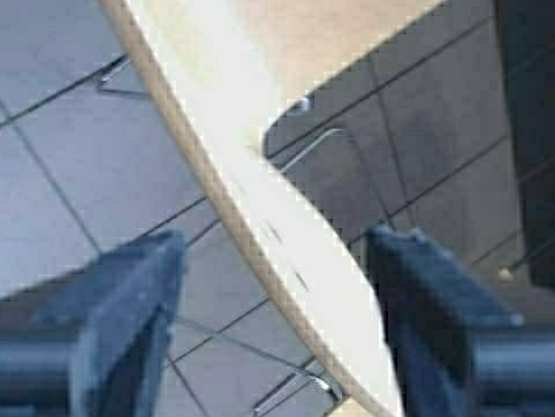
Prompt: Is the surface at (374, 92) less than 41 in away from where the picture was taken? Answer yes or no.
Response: No.

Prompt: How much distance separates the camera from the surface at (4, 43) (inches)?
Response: 41.1

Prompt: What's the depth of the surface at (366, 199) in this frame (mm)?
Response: 1491

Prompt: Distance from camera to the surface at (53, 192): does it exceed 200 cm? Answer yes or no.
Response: No.

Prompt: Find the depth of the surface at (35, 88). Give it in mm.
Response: 1091

